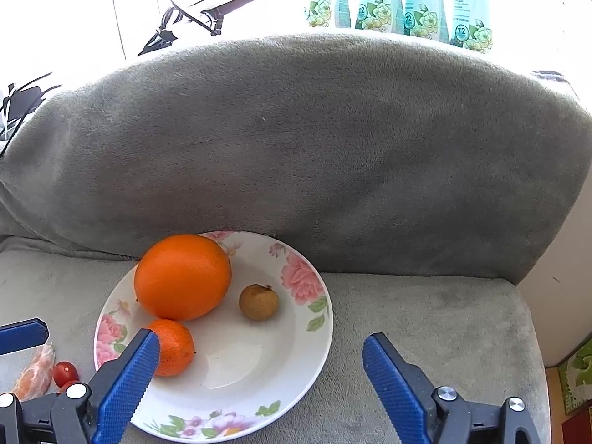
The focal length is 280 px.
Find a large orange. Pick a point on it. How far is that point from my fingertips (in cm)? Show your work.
Where the fingertips would meet: at (261, 335), depth ≈ 12.9 cm
Large orange: at (182, 279), depth ≈ 18.8 cm
Ahead = object depth - fingertip depth = 18.8 - 12.9 = 5.9 cm
Right of the fingertips ≈ -5.4 cm
Down from the fingertips ≈ -2.2 cm
Straight-line distance = √(ahead² + right² + down²) = √(5.9² + (-5.4)² + (-2.2)²) = 8.3 cm
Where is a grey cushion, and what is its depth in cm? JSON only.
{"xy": [375, 152], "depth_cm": 15.7}
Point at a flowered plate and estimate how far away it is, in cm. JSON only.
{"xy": [248, 372], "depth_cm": 18.3}
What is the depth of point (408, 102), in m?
0.128
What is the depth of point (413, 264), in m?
0.218
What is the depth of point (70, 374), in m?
0.179
